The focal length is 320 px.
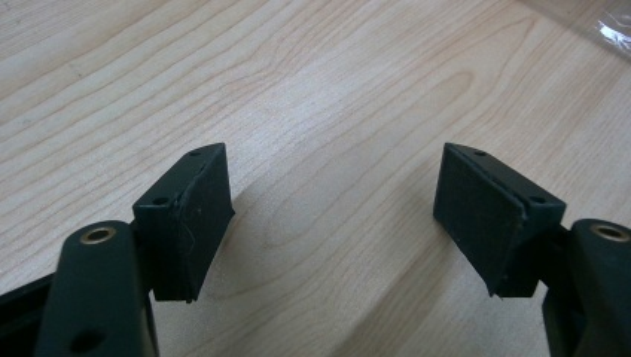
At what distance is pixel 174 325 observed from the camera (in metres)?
0.090

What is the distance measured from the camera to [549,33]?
14.0 cm

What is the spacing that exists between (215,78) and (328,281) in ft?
0.289

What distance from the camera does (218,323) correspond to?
0.295 ft

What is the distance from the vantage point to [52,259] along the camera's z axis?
96 mm

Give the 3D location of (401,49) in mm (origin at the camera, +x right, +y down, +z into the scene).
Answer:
(36, -54, 135)

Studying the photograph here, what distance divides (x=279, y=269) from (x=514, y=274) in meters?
0.061

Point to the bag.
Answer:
(594, 15)

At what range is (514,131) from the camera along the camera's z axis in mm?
118

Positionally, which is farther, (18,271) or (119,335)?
(18,271)

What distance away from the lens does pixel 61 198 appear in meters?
0.105

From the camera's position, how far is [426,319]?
0.091 meters

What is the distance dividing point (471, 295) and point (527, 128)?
0.220 ft

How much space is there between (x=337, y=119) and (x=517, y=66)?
8.0cm

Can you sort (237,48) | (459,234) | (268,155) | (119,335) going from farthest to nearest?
(237,48), (268,155), (459,234), (119,335)

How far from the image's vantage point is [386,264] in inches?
3.85

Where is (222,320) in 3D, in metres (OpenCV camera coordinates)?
(-0.026, 0.040, 0.090)

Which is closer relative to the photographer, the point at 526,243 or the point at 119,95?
the point at 526,243
